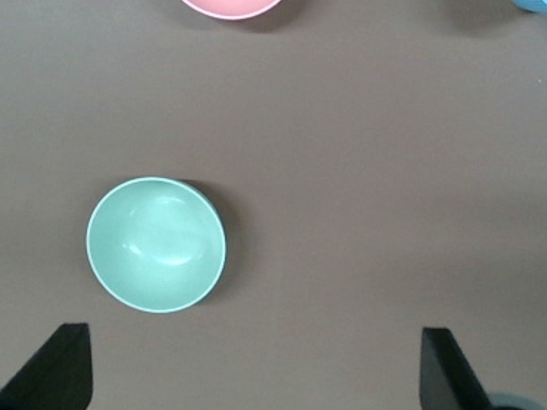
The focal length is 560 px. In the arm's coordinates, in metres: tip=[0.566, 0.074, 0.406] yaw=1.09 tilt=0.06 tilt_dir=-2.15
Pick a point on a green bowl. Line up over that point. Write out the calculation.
Green bowl: pixel (157, 242)
Going straight down, the gripper lands at: (307, 149)
Gap right in the picture ≈ -0.158 m
Gap up in the picture ≈ -0.098 m
Picture right, in the arm's axes = (cos(yaw), sin(yaw)) = (cos(1.09), sin(1.09)) = (0.462, 0.887)
Picture up, in the arm's axes = (-sin(yaw), cos(yaw)) = (-0.887, 0.462)
Move = gap right × picture right + gap up × picture up = -0.158 × (0.462, 0.887) + (-0.098) × (-0.887, 0.462) = (0.014, -0.185) m
Target = tip + move = (0.566, 0.074) + (0.014, -0.185) = (0.580, -0.111) m
Distance to move = √(0.014² + (-0.185)²) = 0.186 m
Lined up already (within 0.02 m)? 0.186 ≥ 0.02, so no
